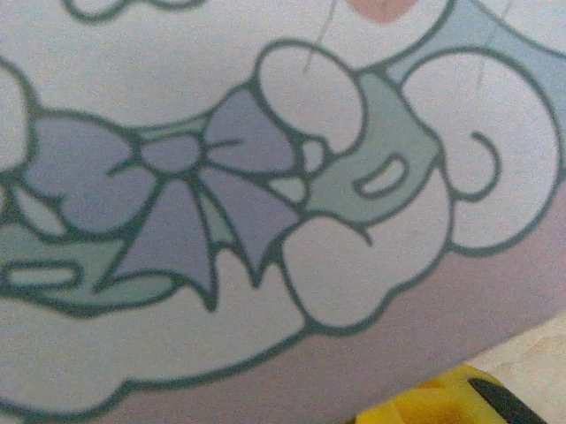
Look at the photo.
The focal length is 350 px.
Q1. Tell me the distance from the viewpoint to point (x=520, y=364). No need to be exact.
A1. 16 centimeters

